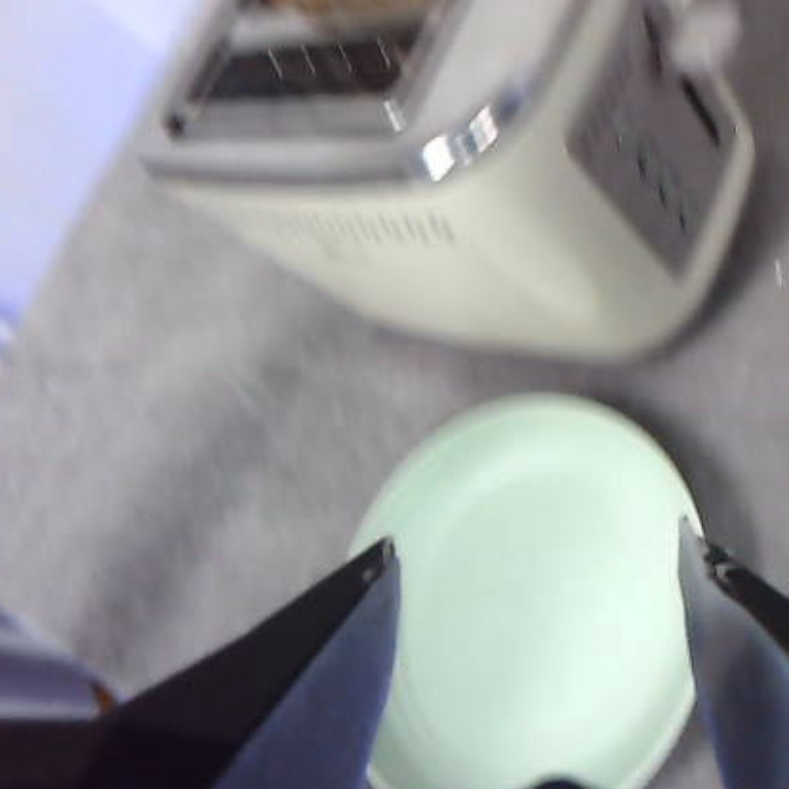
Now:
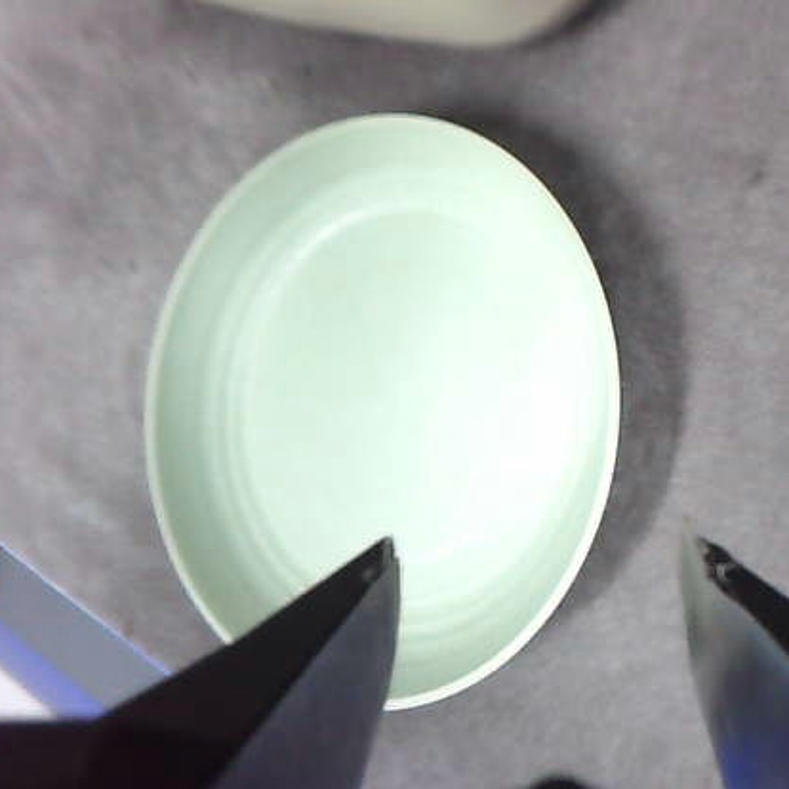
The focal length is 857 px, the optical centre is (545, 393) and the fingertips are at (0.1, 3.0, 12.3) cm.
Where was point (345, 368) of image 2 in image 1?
[494, 586]
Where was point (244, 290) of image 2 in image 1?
[417, 528]
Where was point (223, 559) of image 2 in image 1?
[393, 747]
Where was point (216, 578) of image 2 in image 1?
[388, 763]
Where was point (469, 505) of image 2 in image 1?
[583, 693]
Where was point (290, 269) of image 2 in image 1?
[455, 513]
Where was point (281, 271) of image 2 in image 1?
[447, 514]
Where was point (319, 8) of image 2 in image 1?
[487, 336]
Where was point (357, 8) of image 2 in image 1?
[515, 335]
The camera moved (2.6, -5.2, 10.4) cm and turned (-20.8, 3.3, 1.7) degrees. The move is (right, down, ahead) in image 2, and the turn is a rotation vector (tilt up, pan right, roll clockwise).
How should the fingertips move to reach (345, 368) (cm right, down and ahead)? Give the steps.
Same point in image 1: (494, 586)
Lens distortion: small
Corrected for the turn = (494, 586) rotated by (20.8, -3.3, -1.7) degrees = (446, 273)
Parallax in x = 446 - 345 = 101 px
Pixels from centre = 446 - 545 = -99 px
Depth = (focal length × move right - pixels from centre × move ahead) / parallax = (857 × 2.6 - (-99) × 10.4) / 101 = (2228.2 - (-1029.6)) / 101 = 3257.8 / 101 = 32.3 cm
Right of the camera = (x - centre x) × depth / focal length = (345 - 545) × 32.3 / 857 = -7.5 cm
Down from the camera = (y - centre y) × depth / focal length = (368 - 393) × 32.3 / 857 = -0.9 cm
From the fingertips = (right, down, depth) - fingertips = (-7.5, -0.9, 32.3) - (0.1, 3.0, 12.3) = (-7.6, -3.9, 20.0) cm
Would the fingertips close on that exact spot? no
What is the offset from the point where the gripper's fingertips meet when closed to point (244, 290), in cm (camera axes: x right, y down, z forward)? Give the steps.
Same point in image 1: (417, 528)
Lens distortion: small
Corrected for the turn = (417, 528) rotated by (20.8, -3.3, -1.7) degrees = (364, 218)
Parallax in x = 364 - 244 = 120 px
Pixels from centre = 364 - 545 = -181 px
Depth = (focal length × move right - pixels from centre × move ahead) / parallax = (857 × 2.6 - (-181) × 10.4) / 120 = (2228.2 - (-1882.4)) / 120 = 4110.6 / 120 = 34.3 cm
Right of the camera = (x - centre x) × depth / focal length = (244 - 545) × 34.3 / 857 = -12.0 cm
Down from the camera = (y - centre y) × depth / focal length = (290 - 393) × 34.3 / 857 = -4.1 cm
From the fingertips = (right, down, depth) - fingertips = (-12.0, -4.1, 34.3) - (0.1, 3.0, 12.3) = (-12.1, -7.1, 22.0) cm
Would the fingertips close on that exact spot? no
